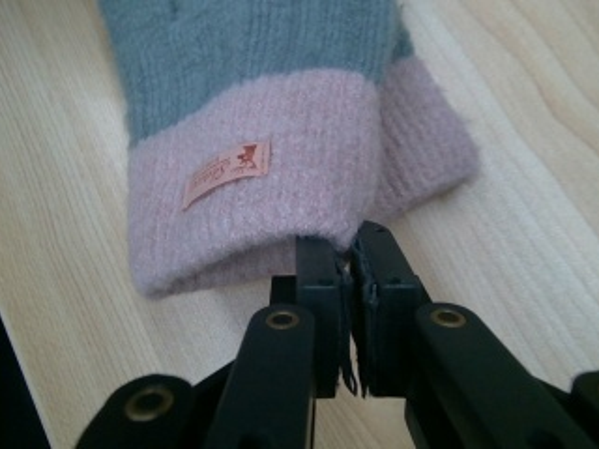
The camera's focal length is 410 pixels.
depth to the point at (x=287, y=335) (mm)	67
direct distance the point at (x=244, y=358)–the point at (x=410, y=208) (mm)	107
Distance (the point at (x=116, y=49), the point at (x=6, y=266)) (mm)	97
